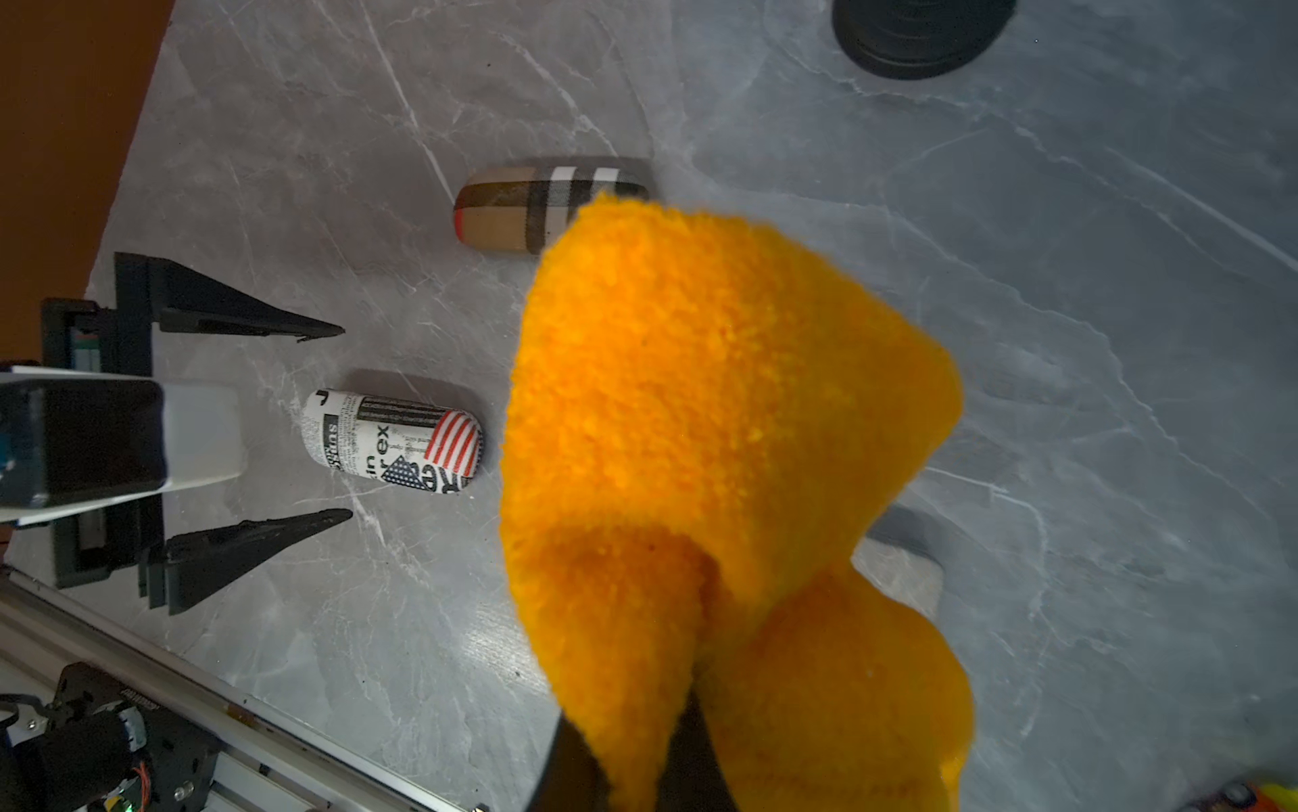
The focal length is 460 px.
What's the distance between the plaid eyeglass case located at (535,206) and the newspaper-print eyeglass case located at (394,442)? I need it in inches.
7.7 in
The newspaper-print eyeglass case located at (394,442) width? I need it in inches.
Around 2.4 in across.
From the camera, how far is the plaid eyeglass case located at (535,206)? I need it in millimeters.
I'd say 336 mm.
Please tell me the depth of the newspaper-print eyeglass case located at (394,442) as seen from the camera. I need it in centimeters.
Roughly 34.3 cm.
